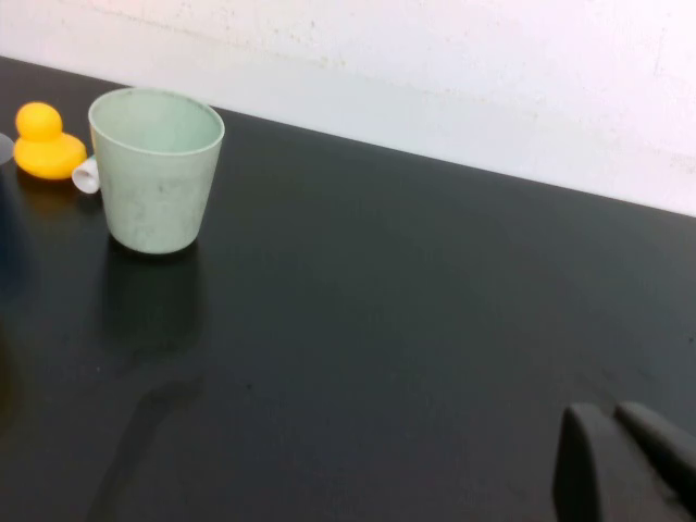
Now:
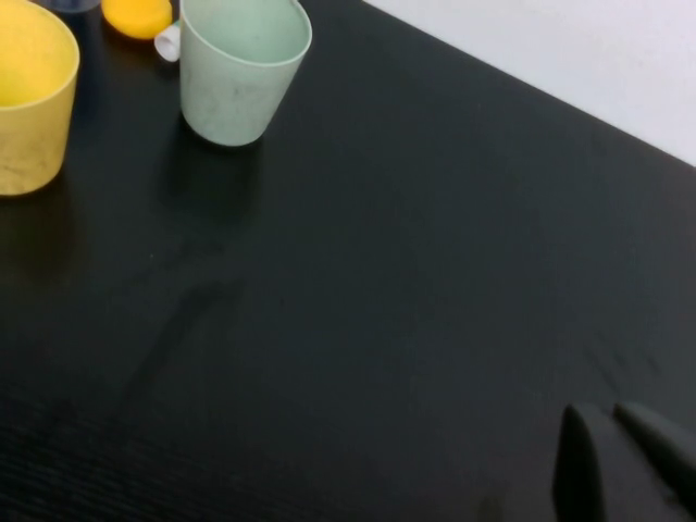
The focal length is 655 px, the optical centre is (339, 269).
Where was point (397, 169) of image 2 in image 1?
[338, 246]
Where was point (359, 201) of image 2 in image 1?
[308, 280]
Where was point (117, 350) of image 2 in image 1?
[75, 472]
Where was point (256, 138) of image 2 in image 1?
[190, 241]
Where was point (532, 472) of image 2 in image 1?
hidden
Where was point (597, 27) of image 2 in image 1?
[487, 93]
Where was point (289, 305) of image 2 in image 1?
[259, 389]
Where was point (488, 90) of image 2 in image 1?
[406, 170]
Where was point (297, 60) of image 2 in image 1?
[216, 145]
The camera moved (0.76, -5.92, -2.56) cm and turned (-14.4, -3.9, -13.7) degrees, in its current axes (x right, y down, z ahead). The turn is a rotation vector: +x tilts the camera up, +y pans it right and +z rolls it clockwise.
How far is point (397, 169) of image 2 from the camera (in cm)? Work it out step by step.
Match in image 1: (338, 246)
Lens distortion: small
Without the rotation = (338, 246) rotated by (14.4, 3.9, 13.7) degrees = (409, 83)
Disparity in y = 83 - 169 = -86 px
Pixels from centre = 83 - 269 = -186 px
Depth = (focal length · move down - pixels from centre · move ahead) / disparity = (655 · (-5.92) - (-186) · (-2.56)) / (-86) = (-3877.6 - 476.16) / (-86) = -4353.76 / (-86) = 50.6 cm
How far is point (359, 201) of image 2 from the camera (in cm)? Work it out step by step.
Match in image 1: (308, 280)
Lens distortion: small
Without the rotation = (308, 280) rotated by (14.4, 3.9, 13.7) degrees = (370, 112)
Disparity in y = 112 - 201 = -89 px
Pixels from centre = 112 - 269 = -157 px
Depth = (focal length · move down - pixels from centre · move ahead) / disparity = (655 · (-5.92) - (-157) · (-2.56)) / (-89) = (-3877.6 - 401.92) / (-89) = -4279.52 / (-89) = 48.1 cm
